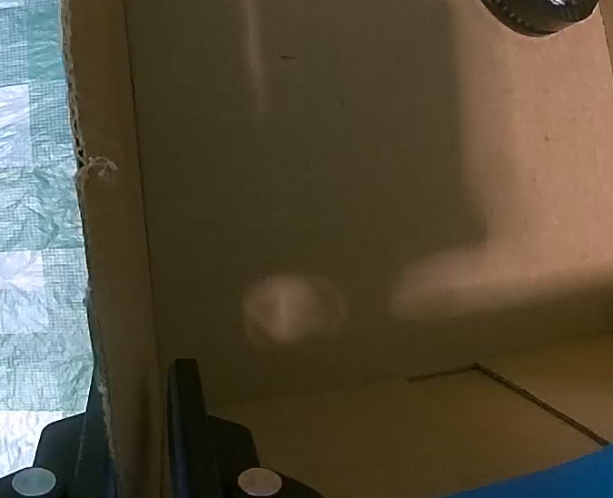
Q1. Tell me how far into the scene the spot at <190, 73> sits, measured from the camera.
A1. 18.2 centimetres

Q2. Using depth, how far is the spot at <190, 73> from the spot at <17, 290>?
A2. 9.9 centimetres

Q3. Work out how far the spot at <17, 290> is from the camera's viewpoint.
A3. 17.6 centimetres

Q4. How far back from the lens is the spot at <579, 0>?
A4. 18.9 centimetres

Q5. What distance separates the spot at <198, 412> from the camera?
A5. 10.0 centimetres

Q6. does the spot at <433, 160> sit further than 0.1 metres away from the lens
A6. yep

